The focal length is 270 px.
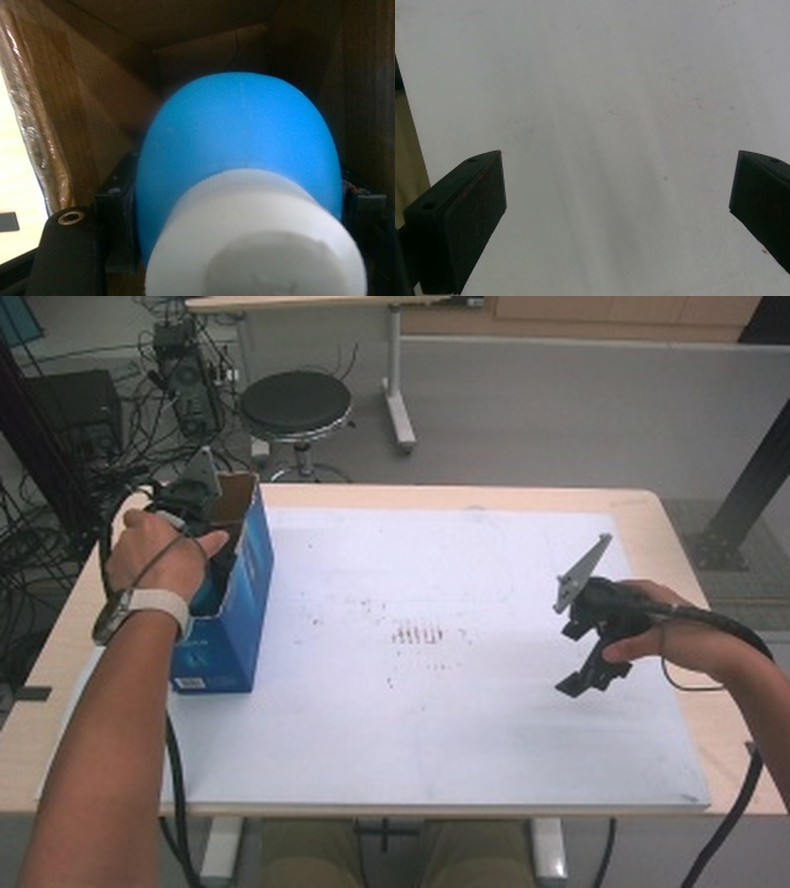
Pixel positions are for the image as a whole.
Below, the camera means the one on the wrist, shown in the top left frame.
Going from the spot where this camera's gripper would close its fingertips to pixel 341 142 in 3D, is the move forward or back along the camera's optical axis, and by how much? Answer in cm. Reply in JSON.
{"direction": "back", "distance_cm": 2.8}

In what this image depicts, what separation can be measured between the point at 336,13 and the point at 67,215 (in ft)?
0.342

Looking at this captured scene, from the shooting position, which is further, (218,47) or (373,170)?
(218,47)

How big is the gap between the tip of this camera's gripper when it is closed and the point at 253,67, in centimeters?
13.1

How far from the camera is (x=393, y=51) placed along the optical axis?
63 millimetres

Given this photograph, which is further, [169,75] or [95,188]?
[169,75]

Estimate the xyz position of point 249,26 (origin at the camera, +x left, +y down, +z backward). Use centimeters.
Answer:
(-4.1, -9.4, -20.7)

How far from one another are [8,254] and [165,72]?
27.0 centimetres

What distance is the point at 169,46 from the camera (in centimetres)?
21.3

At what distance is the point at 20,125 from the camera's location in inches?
2.75

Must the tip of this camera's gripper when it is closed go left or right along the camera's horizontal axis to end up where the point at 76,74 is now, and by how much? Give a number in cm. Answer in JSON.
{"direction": "left", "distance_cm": 5.3}

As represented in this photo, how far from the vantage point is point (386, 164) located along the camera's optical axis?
0.220 feet

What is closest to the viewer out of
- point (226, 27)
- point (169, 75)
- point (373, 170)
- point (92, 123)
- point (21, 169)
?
point (373, 170)

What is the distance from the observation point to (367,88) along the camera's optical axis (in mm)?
76

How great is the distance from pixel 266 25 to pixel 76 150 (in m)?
0.178

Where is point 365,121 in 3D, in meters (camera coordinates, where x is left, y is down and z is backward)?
(-0.050, -0.008, -0.079)

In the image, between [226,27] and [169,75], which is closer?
[226,27]

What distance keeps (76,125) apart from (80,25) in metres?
0.042

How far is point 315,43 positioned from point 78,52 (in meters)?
0.095

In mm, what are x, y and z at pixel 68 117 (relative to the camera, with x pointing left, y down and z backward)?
(41, -10, -85)

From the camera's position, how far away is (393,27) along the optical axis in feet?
0.204

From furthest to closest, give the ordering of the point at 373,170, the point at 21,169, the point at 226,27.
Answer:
the point at 21,169
the point at 226,27
the point at 373,170

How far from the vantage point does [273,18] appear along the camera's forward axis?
0.184 m

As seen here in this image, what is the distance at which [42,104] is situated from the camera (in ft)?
0.241

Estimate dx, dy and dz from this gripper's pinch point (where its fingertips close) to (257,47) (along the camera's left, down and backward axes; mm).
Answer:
(-37, -88, -99)

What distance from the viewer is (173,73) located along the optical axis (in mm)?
222
